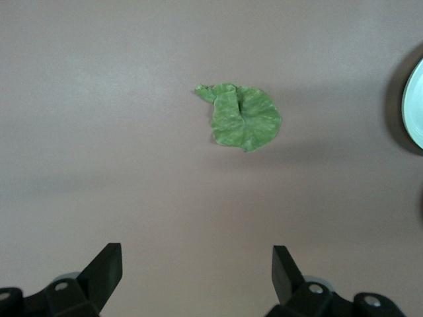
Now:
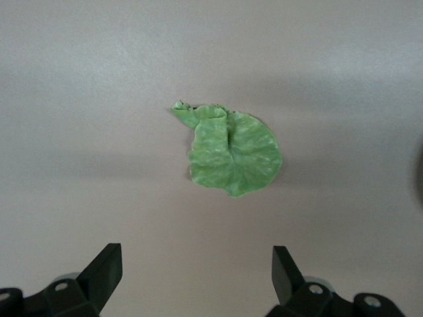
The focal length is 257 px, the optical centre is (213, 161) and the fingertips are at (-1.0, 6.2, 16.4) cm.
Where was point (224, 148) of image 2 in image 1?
[237, 113]
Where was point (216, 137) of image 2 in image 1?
[230, 106]
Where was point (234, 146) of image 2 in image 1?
[244, 112]
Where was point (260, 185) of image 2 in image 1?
[267, 139]
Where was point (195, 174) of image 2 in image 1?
[218, 136]
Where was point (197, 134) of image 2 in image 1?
[216, 106]
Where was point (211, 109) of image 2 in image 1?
[224, 86]
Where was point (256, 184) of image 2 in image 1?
[264, 139]
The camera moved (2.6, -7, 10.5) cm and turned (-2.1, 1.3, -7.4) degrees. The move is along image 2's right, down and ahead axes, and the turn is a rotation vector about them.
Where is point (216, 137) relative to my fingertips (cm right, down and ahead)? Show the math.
Match in image 1: (230, 106)
Lens distortion: small
With the camera's turn undone = (230, 106) rotated by (2.1, -1.3, 7.4) degrees = (232, 98)
Disparity in y = 98 − 137 = -39 px
Pixels from centre = 98 − 161 = -63 px
Depth = (focal length × move down − pixels from centre × move ahead) / disparity = (257 × (-7) − (-63) × 10.5) / (-39) = (-1799 − (-661.5)) / (-39) = -1137.5 / (-39) = 29.2 cm
Right of the camera = (x − centre x) × depth / focal length = (216 − 213) × 29.2 / 257 = 0.3 cm
Down from the camera = (y − centre y) × depth / focal length = (137 − 161) × 29.2 / 257 = -2.7 cm
Offset = (right, down, depth) − fingertips = (0.3, -2.7, 29.2) − (-1.0, 6.2, 16.4) = (1.3, -8.9, 12.8) cm
Between the fingers? no
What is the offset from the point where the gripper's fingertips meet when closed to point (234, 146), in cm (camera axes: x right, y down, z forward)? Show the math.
Match in image 1: (244, 112)
Lens distortion: small
With the camera's turn undone = (244, 112) rotated by (2.1, -1.3, 7.4) degrees = (245, 106)
Disparity in y = 106 − 146 = -40 px
Pixels from centre = 106 − 161 = -55 px
Depth = (focal length × move down − pixels from centre × move ahead) / disparity = (257 × (-7) − (-55) × 10.5) / (-40) = (-1799 − (-577.5)) / (-40) = -1221.5 / (-40) = 30.5 cm
Right of the camera = (x − centre x) × depth / focal length = (234 − 213) × 30.5 / 257 = 2.5 cm
Down from the camera = (y − centre y) × depth / focal length = (146 − 161) × 30.5 / 257 = -1.8 cm
Offset = (right, down, depth) − fingertips = (2.5, -1.8, 30.5) − (-1.0, 6.2, 16.4) = (3.5, -8.0, 14.1) cm
Between the fingers? no
